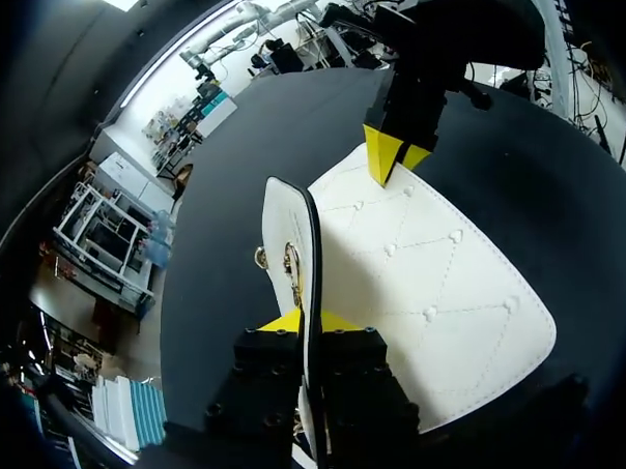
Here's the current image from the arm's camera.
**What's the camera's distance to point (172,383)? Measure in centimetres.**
23.1

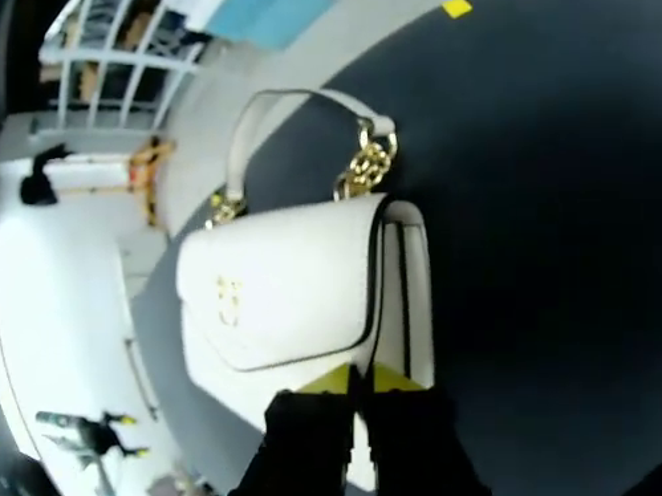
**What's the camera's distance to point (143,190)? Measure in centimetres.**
272.8

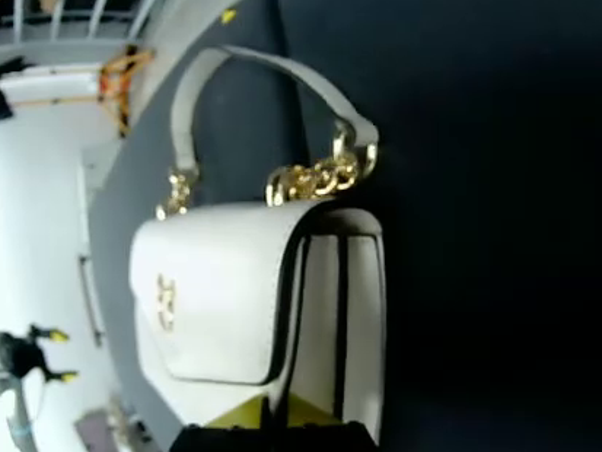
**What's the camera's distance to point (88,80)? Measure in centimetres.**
241.9

